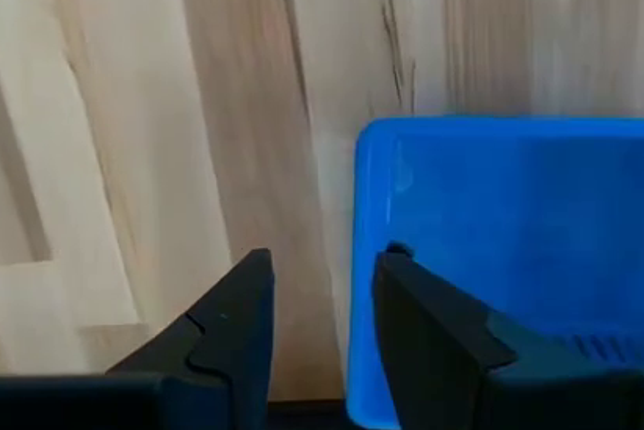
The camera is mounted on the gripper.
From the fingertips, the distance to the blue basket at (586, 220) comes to 0.15 m.
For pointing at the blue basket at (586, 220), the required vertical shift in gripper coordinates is down.
